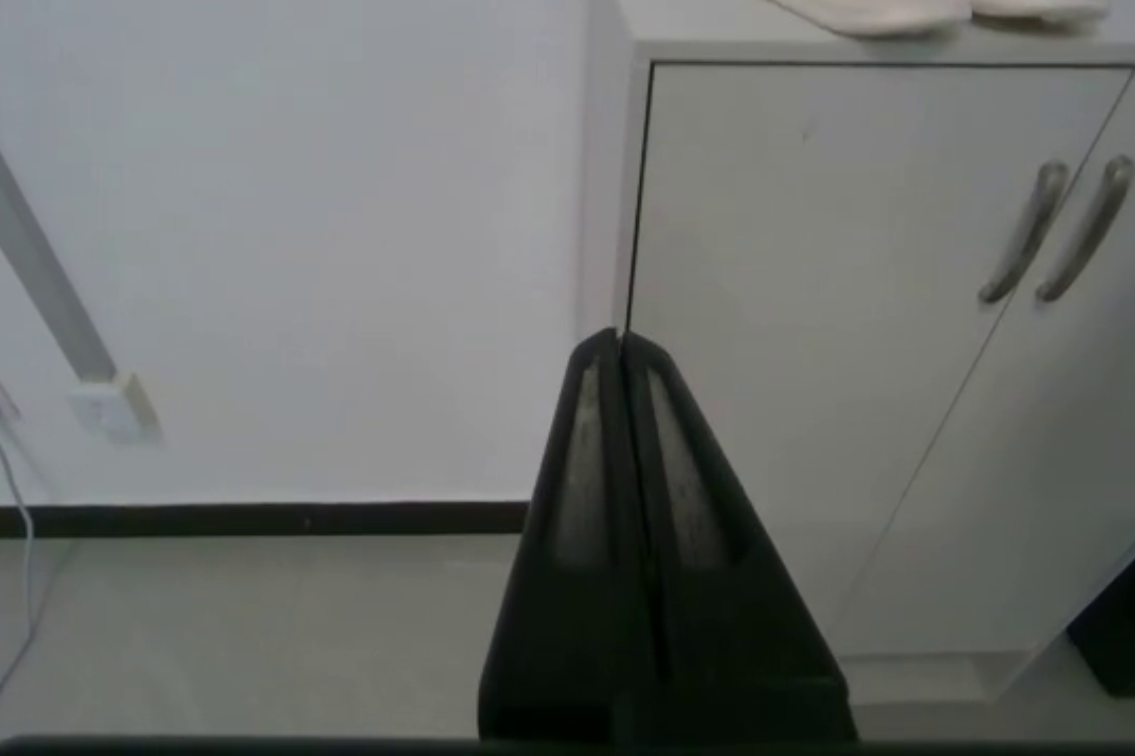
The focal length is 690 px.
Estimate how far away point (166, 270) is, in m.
0.648
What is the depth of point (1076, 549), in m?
0.600
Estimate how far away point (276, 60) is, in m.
0.543
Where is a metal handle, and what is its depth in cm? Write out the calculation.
Pixel: (1119, 176)
Opposite edges: (1050, 301), (1128, 160)
Apparent size = √((1128 - 1050)² + (301 - 160)²) = 161 px
Real size ≈ 8.6 cm
Depth = focal length · real size / apparent size = 690 · 8.6 / 161 = 36.9 cm
